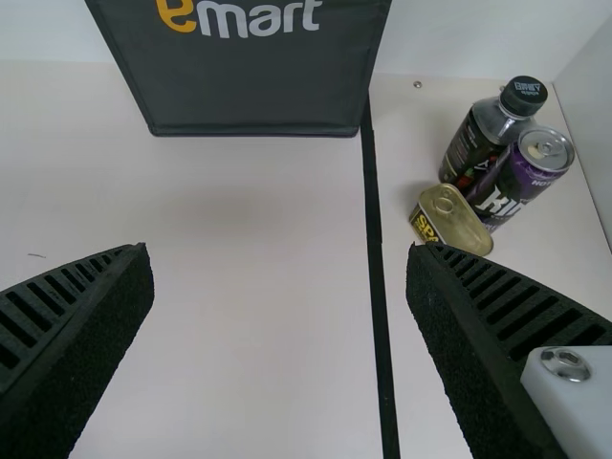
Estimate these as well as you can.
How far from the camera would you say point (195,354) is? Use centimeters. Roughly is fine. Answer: 41cm.
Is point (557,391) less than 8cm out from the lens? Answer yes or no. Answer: Yes.
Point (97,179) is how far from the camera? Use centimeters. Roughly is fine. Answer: 49cm.
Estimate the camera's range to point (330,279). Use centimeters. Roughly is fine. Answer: 45cm.
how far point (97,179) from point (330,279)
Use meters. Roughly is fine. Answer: 0.33m.
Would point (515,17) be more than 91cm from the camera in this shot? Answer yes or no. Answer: No.
